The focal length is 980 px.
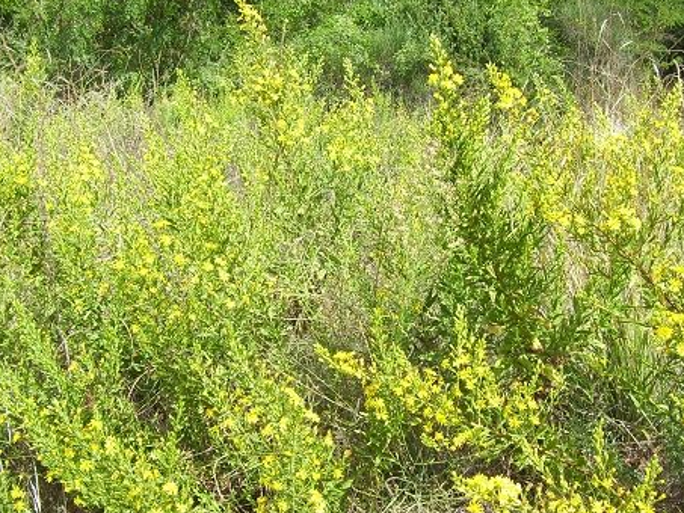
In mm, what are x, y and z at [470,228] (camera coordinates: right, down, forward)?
(317, -69, 2452)

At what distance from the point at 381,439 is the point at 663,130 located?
1.29m

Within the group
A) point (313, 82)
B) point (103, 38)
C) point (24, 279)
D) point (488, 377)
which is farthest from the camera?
point (103, 38)

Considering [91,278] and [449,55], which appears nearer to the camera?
[91,278]

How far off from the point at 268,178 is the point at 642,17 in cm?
337

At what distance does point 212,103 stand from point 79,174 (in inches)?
80.0

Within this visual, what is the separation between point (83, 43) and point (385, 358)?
410 centimetres

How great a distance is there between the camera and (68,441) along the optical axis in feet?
7.53

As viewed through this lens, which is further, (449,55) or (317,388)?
(449,55)

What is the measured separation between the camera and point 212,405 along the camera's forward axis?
260 centimetres

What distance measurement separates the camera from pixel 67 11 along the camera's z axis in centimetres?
592

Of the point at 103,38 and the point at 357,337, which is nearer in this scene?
the point at 357,337

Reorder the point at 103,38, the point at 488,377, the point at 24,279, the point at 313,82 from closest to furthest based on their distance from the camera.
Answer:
the point at 488,377 < the point at 24,279 < the point at 313,82 < the point at 103,38

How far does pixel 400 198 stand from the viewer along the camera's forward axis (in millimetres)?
3252

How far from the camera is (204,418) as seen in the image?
101 inches

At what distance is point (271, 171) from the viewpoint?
3151mm

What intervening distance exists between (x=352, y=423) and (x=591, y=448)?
652mm

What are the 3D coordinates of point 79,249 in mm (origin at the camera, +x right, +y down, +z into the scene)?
(-714, -19, 2629)

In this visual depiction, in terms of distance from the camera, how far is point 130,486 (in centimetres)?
217

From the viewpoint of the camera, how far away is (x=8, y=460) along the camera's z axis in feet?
8.66

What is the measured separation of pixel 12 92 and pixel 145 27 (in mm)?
1117

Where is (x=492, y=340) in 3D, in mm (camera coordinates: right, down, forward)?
(412, 229, 2707)

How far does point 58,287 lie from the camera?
276cm
